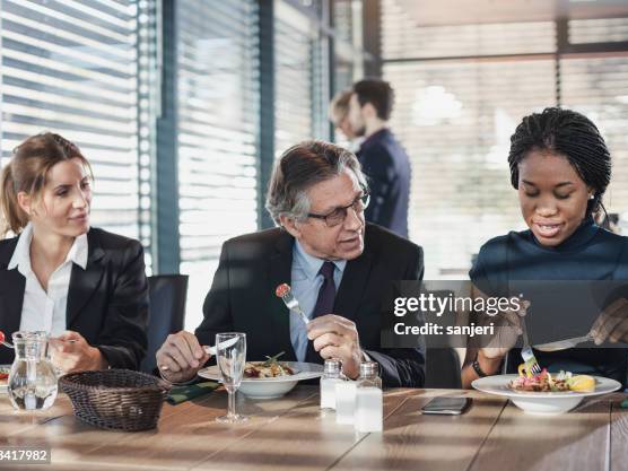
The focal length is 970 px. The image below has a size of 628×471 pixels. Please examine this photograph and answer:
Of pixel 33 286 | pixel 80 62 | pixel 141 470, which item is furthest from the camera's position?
pixel 80 62

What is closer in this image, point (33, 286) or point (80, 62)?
point (33, 286)

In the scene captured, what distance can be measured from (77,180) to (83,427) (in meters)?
1.10

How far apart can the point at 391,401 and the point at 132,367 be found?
819 millimetres

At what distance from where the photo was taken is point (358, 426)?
62.4 inches

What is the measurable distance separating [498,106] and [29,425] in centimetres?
556

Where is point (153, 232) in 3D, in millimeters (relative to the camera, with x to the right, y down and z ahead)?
(-676, -14, 4085)

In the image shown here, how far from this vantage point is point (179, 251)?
420 cm

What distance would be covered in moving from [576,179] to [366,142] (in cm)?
283

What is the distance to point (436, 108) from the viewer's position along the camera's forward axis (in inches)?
272

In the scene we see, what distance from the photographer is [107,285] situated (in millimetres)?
2585

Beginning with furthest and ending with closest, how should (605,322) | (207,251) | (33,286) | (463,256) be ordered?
(463,256)
(207,251)
(33,286)
(605,322)

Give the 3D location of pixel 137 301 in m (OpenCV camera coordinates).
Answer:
(-0.47, 0.17, 2.59)

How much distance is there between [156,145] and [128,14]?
55cm

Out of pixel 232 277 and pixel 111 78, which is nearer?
pixel 232 277

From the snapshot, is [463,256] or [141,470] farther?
[463,256]

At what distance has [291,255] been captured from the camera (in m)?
2.37

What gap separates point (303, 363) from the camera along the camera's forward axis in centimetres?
209

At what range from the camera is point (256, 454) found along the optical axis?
56.5 inches

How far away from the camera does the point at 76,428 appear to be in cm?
163

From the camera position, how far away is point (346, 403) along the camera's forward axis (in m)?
1.64

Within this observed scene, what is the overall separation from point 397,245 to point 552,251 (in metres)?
0.37

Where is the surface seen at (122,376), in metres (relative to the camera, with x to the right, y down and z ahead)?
(-0.35, 0.26, 1.76)
